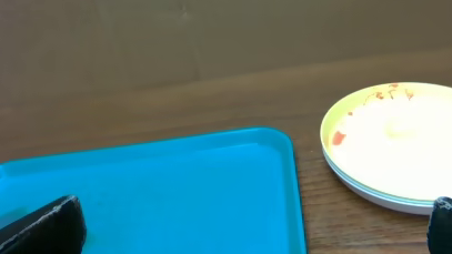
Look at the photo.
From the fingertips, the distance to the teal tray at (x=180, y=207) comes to 28.9 cm.
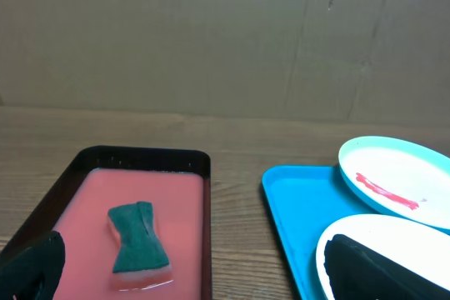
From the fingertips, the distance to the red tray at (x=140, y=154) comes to 31.6 cm.
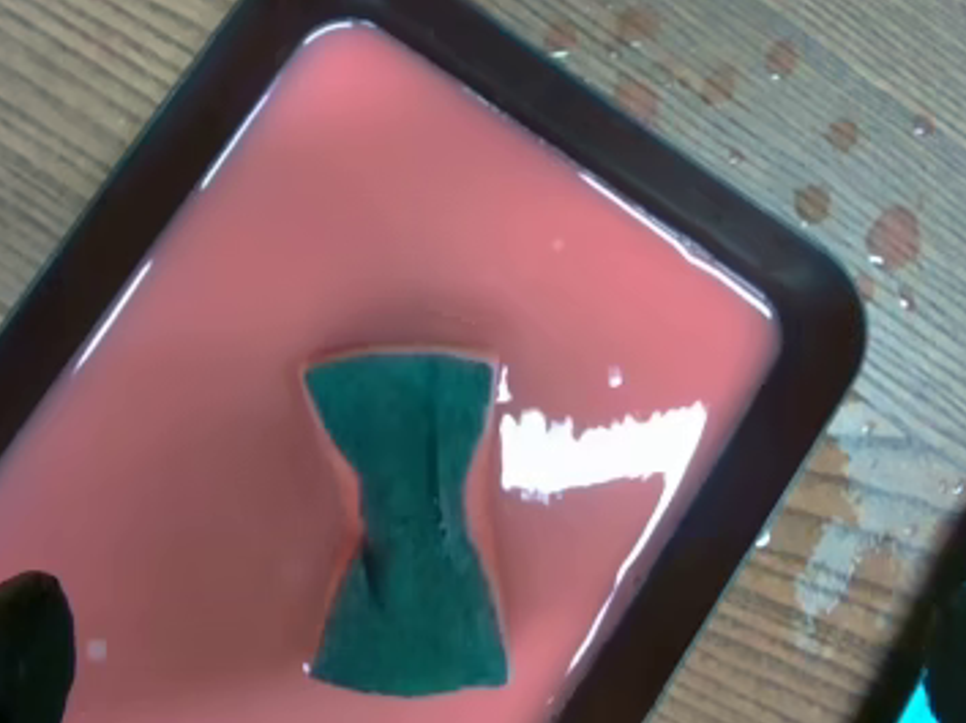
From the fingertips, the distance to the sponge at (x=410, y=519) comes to 13.6 cm.
